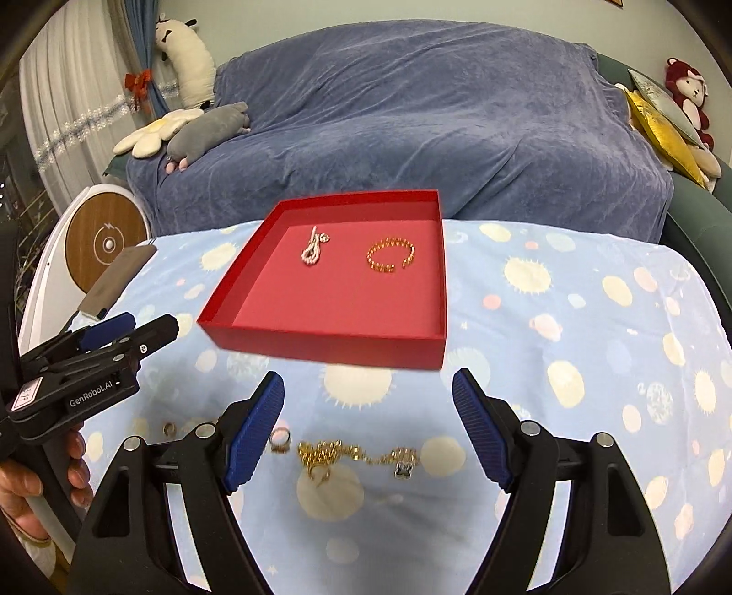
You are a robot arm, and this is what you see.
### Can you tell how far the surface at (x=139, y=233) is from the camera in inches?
36.9

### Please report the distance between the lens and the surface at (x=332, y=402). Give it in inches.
9.0

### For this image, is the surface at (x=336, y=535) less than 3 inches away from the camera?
nope

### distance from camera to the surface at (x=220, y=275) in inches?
14.8

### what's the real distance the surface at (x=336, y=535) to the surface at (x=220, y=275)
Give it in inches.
14.2

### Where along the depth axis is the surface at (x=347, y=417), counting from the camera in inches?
8.6

